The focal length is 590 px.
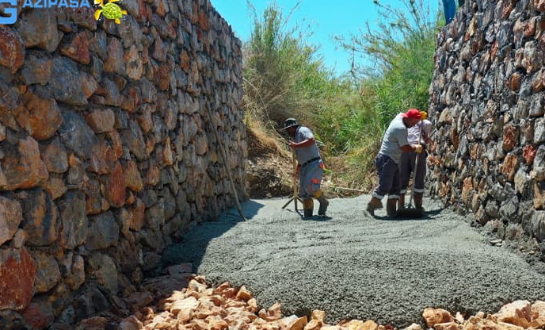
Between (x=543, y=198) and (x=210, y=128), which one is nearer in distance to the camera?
(x=543, y=198)

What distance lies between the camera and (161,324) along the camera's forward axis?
372 cm

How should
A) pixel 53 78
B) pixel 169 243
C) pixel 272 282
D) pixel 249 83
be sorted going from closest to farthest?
pixel 53 78 → pixel 272 282 → pixel 169 243 → pixel 249 83

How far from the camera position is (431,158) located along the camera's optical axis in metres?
8.44

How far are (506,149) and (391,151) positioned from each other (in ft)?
7.22

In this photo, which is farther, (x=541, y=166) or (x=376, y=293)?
(x=541, y=166)

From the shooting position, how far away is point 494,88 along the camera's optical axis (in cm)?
585

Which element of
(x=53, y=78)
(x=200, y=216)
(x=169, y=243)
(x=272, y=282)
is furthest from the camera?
(x=200, y=216)

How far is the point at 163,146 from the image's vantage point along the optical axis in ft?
18.0

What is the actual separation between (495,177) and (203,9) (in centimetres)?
387

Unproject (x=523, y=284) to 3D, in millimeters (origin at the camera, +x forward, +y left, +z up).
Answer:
(4018, -1724, -820)

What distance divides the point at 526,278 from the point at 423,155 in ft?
12.3

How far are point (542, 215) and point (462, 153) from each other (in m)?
2.34

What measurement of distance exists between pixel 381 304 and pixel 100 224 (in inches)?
78.6

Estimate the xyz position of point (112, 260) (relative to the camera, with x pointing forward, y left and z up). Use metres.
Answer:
(4.23, 1.14, -0.68)

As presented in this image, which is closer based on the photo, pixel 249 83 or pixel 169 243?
pixel 169 243

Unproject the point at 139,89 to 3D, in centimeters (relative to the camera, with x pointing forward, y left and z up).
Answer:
(494, 111, 63)

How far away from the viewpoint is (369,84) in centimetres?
1388

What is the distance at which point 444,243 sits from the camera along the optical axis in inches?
208

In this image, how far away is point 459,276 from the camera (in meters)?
4.09

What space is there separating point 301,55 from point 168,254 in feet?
34.2

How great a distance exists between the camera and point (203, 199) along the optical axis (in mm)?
6774

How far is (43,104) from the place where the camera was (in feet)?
11.3
